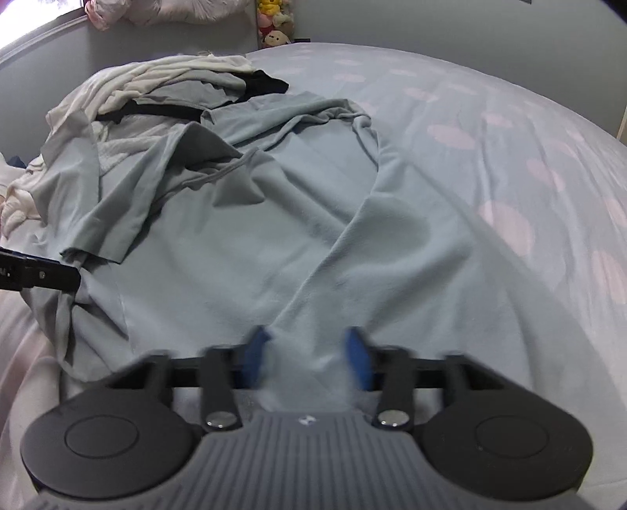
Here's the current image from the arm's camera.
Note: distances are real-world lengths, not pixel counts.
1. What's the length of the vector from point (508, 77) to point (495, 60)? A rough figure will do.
about 13 centimeters
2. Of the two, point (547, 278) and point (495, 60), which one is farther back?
point (495, 60)
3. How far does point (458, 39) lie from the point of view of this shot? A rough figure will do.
about 113 centimeters
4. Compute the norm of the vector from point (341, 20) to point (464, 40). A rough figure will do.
about 79 centimeters
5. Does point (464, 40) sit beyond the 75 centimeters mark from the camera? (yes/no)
yes
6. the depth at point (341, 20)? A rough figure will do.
about 139 centimeters
